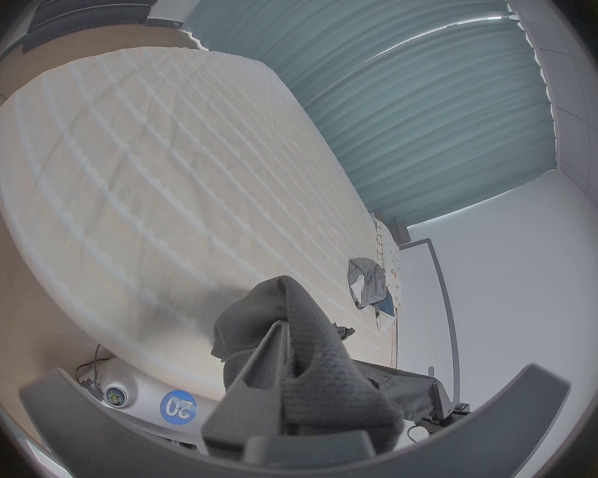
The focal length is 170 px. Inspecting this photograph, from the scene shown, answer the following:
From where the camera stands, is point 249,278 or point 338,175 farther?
point 338,175

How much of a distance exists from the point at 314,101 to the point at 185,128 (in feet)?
4.497

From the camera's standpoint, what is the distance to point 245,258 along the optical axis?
1.164ft

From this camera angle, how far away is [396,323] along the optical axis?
115.7cm

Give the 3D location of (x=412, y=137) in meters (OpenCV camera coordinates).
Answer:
(1.001, -0.874, 1.187)

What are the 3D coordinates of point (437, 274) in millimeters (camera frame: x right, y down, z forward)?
(1171, 303, 1200)

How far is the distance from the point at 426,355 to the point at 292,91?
7.515ft

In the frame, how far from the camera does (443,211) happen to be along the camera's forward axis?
1542 mm

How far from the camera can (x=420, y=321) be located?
41.23 inches

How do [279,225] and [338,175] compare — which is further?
[338,175]

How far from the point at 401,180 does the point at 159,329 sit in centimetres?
191.3

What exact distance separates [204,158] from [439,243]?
1.914 meters

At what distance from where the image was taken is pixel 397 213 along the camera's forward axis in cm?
175.0

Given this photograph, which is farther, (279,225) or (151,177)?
(279,225)

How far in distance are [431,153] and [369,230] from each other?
3.149ft

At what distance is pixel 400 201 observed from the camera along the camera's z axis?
164.1cm

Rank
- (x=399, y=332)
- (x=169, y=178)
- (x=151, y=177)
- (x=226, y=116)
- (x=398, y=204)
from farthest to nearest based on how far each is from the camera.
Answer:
(x=398, y=204)
(x=399, y=332)
(x=226, y=116)
(x=169, y=178)
(x=151, y=177)

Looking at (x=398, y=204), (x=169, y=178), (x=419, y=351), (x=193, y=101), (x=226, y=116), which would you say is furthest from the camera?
(x=398, y=204)

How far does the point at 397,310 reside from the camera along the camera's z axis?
1231 millimetres

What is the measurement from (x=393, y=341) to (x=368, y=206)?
1.342m

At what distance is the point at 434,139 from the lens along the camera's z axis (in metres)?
1.123

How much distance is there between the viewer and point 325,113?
1273 mm

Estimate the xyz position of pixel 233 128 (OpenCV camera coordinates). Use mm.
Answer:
(-192, -327, 427)
